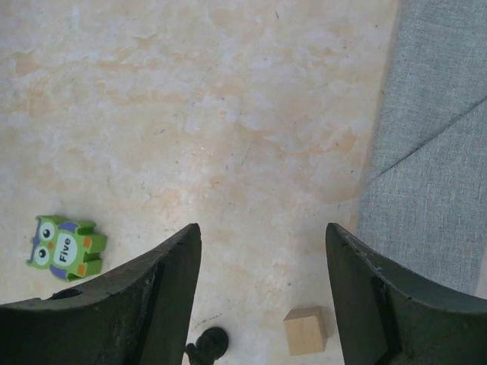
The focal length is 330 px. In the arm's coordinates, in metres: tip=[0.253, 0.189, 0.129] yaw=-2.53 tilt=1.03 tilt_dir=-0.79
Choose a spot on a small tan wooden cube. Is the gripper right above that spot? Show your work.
Small tan wooden cube: pixel (306, 334)
Spot straight below the gripper: (304, 230)
Gap right in the picture ~ 0.004 m
Gap up in the picture ~ -0.073 m
Picture right, in the arm's axes = (cos(yaw), sin(yaw)) = (cos(-2.53), sin(-2.53)) = (-0.819, -0.574)
Picture up, in the arm's axes = (-sin(yaw), cos(yaw)) = (0.574, -0.819)
Move = gap right * picture right + gap up * picture up = 0.004 * (-0.819, -0.574) + (-0.073) * (0.574, -0.819) = (-0.045, 0.057) m
Target = tip + move = (0.253, 0.189) + (-0.045, 0.057) = (0.208, 0.246) m
Length of the move = sqrt((-0.045)**2 + 0.057**2) = 0.073 m
Lined up (within 0.02 m)? 0.073 >= 0.02, so no
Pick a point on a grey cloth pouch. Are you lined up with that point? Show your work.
Grey cloth pouch: pixel (456, 72)
Spot straight below the gripper: (304, 230)
Gap right in the picture ~ 0.110 m
Gap up in the picture ~ 0.107 m
Picture right, in the arm's axes = (cos(yaw), sin(yaw)) = (cos(-2.53), sin(-2.53)) = (-0.819, -0.574)
Picture up, in the arm's axes = (-sin(yaw), cos(yaw)) = (0.574, -0.819)
Move = gap right * picture right + gap up * picture up = 0.110 * (-0.819, -0.574) + 0.107 * (0.574, -0.819) = (-0.029, -0.151) m
Target = tip + move = (0.253, 0.189) + (-0.029, -0.151) = (0.224, 0.038) m
Length of the move = sqrt((-0.029)**2 + (-0.151)**2) = 0.154 m
Lined up (within 0.02 m)? 0.154 >= 0.02, so no
